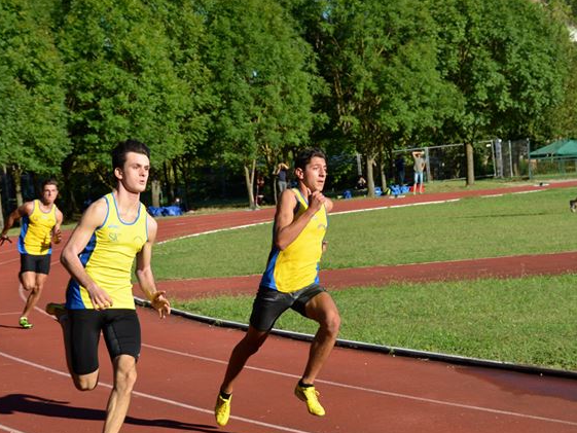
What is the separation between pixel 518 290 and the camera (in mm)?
15345

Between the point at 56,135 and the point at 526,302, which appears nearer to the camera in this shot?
the point at 526,302

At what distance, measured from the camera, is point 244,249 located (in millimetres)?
26859

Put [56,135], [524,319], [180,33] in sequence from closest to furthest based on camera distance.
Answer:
[524,319] → [56,135] → [180,33]

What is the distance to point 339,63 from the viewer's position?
57024 mm

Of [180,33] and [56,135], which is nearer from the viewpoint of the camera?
[56,135]

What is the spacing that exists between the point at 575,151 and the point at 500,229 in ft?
134

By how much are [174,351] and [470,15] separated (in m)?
52.3

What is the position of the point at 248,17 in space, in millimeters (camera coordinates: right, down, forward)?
(-2084, -10325, 53924)

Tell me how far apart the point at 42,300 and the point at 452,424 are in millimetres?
11412

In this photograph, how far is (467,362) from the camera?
10.6 meters

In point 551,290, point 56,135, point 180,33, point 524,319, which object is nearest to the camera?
point 524,319

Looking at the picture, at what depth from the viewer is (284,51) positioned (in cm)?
5387

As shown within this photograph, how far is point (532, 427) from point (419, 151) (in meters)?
50.9

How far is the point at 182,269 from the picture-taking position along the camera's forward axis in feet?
73.5

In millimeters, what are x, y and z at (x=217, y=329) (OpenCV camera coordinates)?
(-957, 1527, 13893)

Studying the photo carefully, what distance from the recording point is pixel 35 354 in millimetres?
12503

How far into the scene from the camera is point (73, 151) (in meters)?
50.8

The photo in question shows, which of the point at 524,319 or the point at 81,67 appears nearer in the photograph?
the point at 524,319

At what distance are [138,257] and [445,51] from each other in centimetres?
5553

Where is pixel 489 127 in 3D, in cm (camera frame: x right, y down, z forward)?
(1221, -545, 6281)

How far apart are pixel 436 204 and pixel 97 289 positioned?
3857cm

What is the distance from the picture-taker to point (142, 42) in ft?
163
